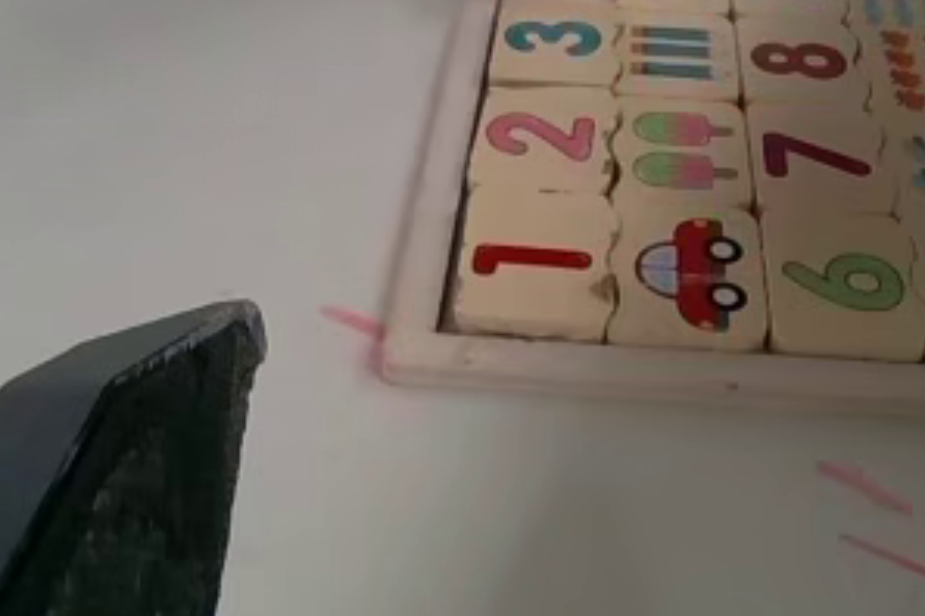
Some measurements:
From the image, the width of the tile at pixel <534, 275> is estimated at 0.027 m.
